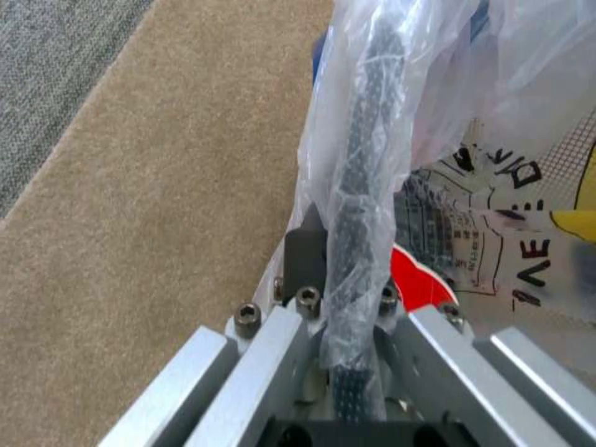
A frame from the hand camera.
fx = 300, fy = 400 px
- sensor-to-pixel x=278, y=348 distance (inches): 3
- distance camera to pixel x=86, y=282 (inches): 12
- pixel x=27, y=256 depth (inches): 12
- deeper object, pixel x=92, y=429 vs pixel x=537, y=273: pixel x=92, y=429
- pixel x=575, y=256 distance from lens (inches): 8
